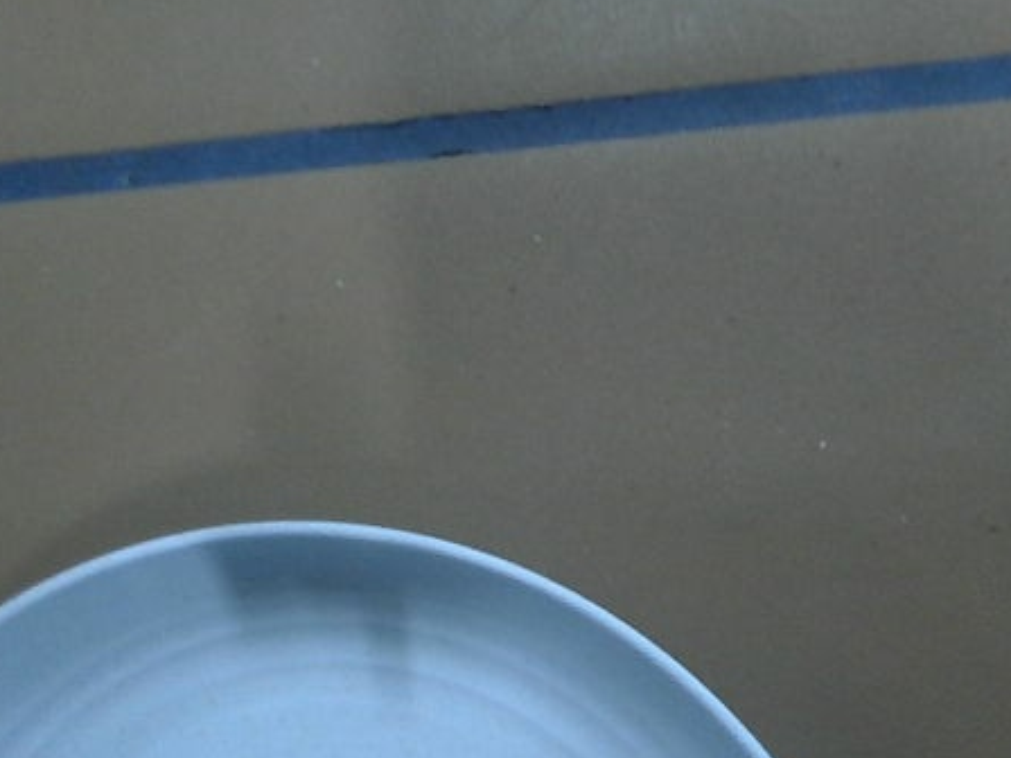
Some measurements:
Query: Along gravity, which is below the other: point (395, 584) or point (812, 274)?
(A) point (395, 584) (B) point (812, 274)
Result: B
